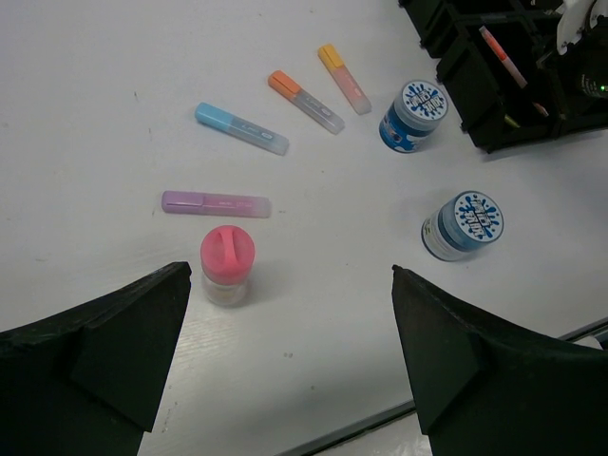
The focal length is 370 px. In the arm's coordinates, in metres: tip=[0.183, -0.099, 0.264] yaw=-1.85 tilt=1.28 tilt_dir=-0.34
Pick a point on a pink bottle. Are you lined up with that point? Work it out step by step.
Pink bottle: pixel (226, 249)
Spot straight below the gripper: (247, 341)
Offset right in the picture: about -0.027 m
Offset up in the picture: about 0.051 m
Picture right, in the arm's axes = (cos(yaw), sin(yaw)) = (cos(-1.85), sin(-1.85)) = (-0.276, -0.961)
Picture up, in the arm's axes = (-sin(yaw), cos(yaw)) = (0.961, -0.276)
Move = offset right * picture right + offset up * picture up = -0.027 * (-0.276, -0.961) + 0.051 * (0.961, -0.276) = (0.056, 0.012) m
New position = tip + move = (0.183, -0.099) + (0.056, 0.012) = (0.239, -0.087) m
Length of the move = sqrt(0.056^2 + 0.012^2) = 0.057 m
Lined up (within 0.02 m)? 0.057 >= 0.02, so no
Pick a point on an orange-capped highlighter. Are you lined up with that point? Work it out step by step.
Orange-capped highlighter: pixel (279, 81)
Spot straight below the gripper: (247, 341)
Offset right in the picture: about 0.020 m
Offset up in the picture: about 0.327 m
Picture right, in the arm's axes = (cos(yaw), sin(yaw)) = (cos(-1.85), sin(-1.85)) = (-0.276, -0.961)
Picture up, in the arm's axes = (-sin(yaw), cos(yaw)) = (0.961, -0.276)
Move = offset right * picture right + offset up * picture up = 0.020 * (-0.276, -0.961) + 0.327 * (0.961, -0.276) = (0.309, -0.109) m
New position = tip + move = (0.183, -0.099) + (0.309, -0.109) = (0.492, -0.208) m
Length of the move = sqrt(0.309^2 + (-0.109)^2) = 0.328 m
Lined up (within 0.02 m)? 0.328 >= 0.02, so no
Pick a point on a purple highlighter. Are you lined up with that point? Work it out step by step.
Purple highlighter: pixel (176, 201)
Spot straight below the gripper: (247, 341)
Offset right in the picture: about -0.087 m
Offset up in the picture: about 0.141 m
Picture right, in the arm's axes = (cos(yaw), sin(yaw)) = (cos(-1.85), sin(-1.85)) = (-0.276, -0.961)
Picture up, in the arm's axes = (-sin(yaw), cos(yaw)) = (0.961, -0.276)
Move = offset right * picture right + offset up * picture up = -0.087 * (-0.276, -0.961) + 0.141 * (0.961, -0.276) = (0.160, 0.045) m
New position = tip + move = (0.183, -0.099) + (0.160, 0.045) = (0.343, -0.054) m
Length of the move = sqrt(0.160^2 + 0.045^2) = 0.166 m
Lined up (within 0.02 m)? 0.166 >= 0.02, so no
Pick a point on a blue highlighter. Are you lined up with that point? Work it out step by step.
Blue highlighter: pixel (207, 114)
Spot straight below the gripper: (247, 341)
Offset right in the picture: about -0.066 m
Offset up in the picture: about 0.259 m
Picture right, in the arm's axes = (cos(yaw), sin(yaw)) = (cos(-1.85), sin(-1.85)) = (-0.276, -0.961)
Picture up, in the arm's axes = (-sin(yaw), cos(yaw)) = (0.961, -0.276)
Move = offset right * picture right + offset up * picture up = -0.066 * (-0.276, -0.961) + 0.259 * (0.961, -0.276) = (0.267, -0.008) m
New position = tip + move = (0.183, -0.099) + (0.267, -0.008) = (0.450, -0.107) m
Length of the move = sqrt(0.267^2 + (-0.008)^2) = 0.267 m
Lined up (within 0.02 m)? 0.267 >= 0.02, so no
